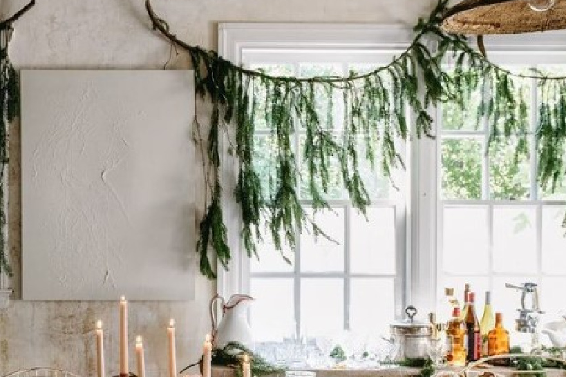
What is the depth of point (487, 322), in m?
4.141
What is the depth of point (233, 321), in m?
4.027
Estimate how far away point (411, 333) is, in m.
3.973
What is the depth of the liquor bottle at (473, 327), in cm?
402.0
